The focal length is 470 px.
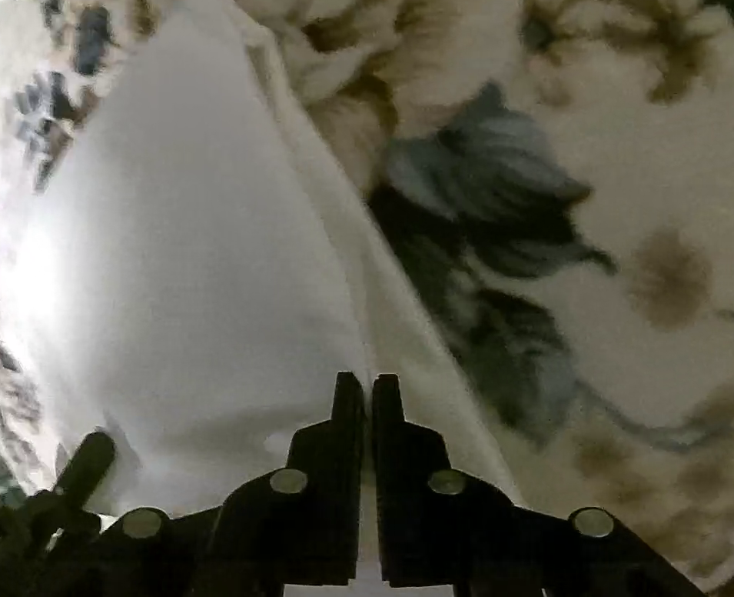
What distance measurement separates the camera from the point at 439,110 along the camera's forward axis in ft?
0.402

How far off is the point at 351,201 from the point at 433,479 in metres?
0.087

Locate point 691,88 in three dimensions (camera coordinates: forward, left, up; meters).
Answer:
(0.086, -0.080, 0.050)

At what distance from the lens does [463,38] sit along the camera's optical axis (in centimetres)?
11.3

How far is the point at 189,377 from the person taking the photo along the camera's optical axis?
18.9 cm

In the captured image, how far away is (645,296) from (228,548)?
109 millimetres

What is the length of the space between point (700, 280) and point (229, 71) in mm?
165

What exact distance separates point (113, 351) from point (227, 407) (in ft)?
0.302

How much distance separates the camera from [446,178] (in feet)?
0.416

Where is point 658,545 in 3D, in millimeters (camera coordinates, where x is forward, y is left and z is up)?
(117, -95, -83)

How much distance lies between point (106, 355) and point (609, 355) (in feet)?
0.784

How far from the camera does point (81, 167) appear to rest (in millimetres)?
214

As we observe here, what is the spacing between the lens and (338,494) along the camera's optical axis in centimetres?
8.0

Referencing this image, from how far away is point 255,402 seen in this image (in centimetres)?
16.9

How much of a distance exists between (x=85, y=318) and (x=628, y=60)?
0.281 metres

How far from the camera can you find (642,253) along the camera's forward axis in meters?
0.104

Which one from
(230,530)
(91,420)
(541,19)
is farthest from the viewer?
(91,420)

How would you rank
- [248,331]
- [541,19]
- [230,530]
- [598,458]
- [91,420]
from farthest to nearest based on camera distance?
[91,420] → [248,331] → [598,458] → [541,19] → [230,530]

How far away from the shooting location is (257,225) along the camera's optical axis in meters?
0.154

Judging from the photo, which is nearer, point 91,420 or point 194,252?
point 194,252

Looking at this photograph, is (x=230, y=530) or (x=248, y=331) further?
(x=248, y=331)

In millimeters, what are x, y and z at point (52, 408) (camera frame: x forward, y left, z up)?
(334, 272, -101)

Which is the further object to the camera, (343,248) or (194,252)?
(194,252)
